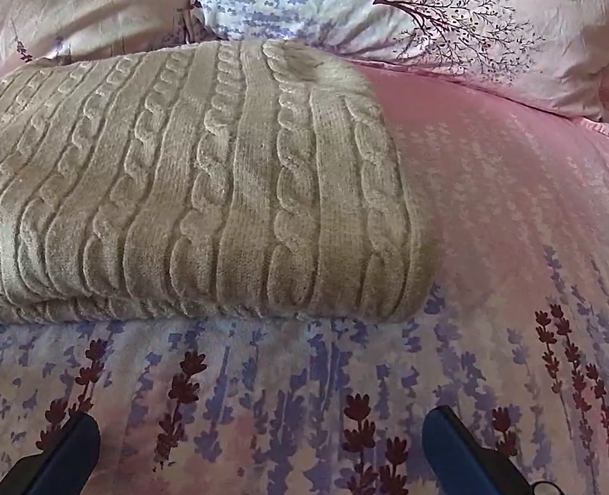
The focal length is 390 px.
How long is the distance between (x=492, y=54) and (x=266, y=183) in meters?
0.257

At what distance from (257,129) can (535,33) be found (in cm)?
26.8

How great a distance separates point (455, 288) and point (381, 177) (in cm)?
5.7

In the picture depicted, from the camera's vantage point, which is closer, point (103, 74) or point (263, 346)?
point (263, 346)

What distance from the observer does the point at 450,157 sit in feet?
0.724

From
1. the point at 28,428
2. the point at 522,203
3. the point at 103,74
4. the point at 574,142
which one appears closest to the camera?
the point at 28,428

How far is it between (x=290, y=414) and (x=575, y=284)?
0.150 meters

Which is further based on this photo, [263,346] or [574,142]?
[574,142]

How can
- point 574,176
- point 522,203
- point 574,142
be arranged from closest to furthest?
1. point 522,203
2. point 574,176
3. point 574,142

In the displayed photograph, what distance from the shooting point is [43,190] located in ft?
0.381

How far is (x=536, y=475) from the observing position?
9.6cm

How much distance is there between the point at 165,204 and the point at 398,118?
18.6cm

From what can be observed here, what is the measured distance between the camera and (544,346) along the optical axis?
0.433 feet

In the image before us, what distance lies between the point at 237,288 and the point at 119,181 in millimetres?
58

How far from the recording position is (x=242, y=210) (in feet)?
0.394

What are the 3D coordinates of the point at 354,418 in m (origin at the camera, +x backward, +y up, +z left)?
(-0.111, -0.052, -0.016)

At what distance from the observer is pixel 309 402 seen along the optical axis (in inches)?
4.49

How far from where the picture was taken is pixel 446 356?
0.128 metres

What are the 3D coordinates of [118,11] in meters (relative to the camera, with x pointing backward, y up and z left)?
(-0.255, 0.205, 0.145)

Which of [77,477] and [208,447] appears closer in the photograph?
[77,477]

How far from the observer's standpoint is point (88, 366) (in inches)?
4.60

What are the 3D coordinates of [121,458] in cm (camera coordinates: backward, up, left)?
(-9.6, -6.3, 5.5)

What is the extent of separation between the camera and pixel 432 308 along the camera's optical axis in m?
0.142
